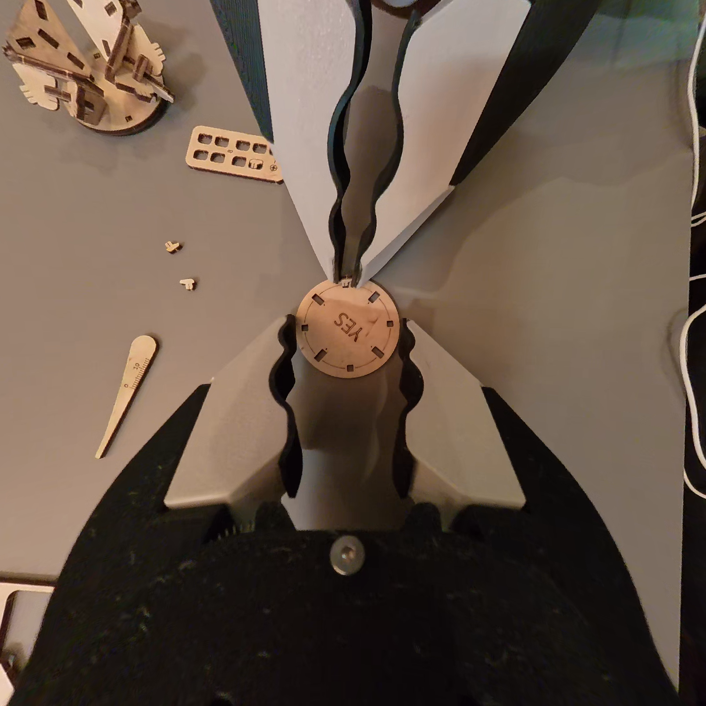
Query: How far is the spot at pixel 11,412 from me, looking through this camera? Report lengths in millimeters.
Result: ~141 mm
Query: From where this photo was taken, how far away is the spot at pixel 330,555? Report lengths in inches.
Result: ~2.0 in
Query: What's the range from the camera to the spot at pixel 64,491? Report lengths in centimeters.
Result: ~13.7 cm
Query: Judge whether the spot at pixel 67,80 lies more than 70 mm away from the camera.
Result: Yes
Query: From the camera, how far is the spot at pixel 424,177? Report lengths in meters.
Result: ~0.096 m
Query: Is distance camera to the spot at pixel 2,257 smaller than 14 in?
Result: Yes
